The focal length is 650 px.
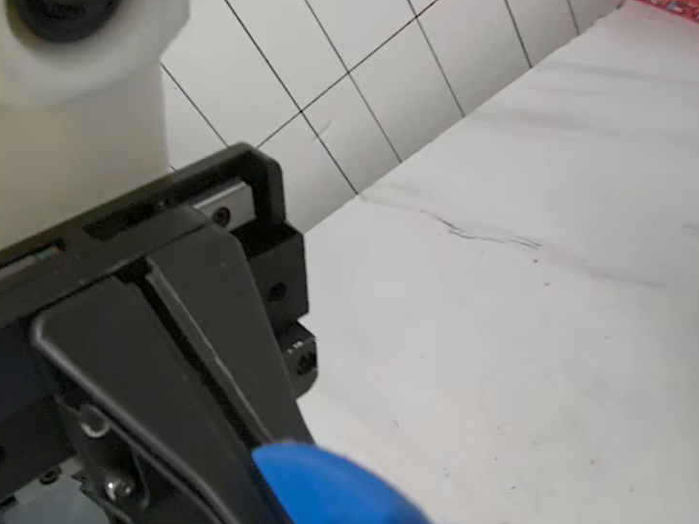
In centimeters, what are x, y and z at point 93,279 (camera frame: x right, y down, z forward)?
(-4.9, 0.3, 11.9)

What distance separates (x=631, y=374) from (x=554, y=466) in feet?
0.25

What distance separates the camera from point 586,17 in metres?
0.74

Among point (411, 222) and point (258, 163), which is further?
point (411, 222)

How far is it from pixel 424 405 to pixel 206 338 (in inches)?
16.03

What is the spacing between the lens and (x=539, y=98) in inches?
26.17

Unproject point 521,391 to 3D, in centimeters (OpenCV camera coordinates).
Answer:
(12.0, 8.9, 46.9)

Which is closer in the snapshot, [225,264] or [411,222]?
[225,264]

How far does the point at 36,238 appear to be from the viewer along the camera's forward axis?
14.0cm

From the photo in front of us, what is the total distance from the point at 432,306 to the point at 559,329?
0.12 metres

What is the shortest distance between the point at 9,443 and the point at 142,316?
0.05 metres

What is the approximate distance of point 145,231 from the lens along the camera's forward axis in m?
0.13

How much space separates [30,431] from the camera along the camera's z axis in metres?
0.13

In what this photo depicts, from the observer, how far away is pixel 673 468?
383mm

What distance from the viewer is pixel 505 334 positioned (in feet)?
1.67

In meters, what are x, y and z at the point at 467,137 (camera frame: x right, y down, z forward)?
(0.114, -0.112, 0.688)

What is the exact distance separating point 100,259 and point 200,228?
0.02 m

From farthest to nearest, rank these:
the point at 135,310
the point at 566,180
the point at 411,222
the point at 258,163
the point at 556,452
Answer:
the point at 411,222 → the point at 566,180 → the point at 556,452 → the point at 258,163 → the point at 135,310

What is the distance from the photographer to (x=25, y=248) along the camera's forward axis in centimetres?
13.6

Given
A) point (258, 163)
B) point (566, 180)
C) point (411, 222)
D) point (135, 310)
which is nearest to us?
point (135, 310)

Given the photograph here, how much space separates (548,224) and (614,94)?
0.14 meters

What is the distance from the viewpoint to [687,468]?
1.247 feet
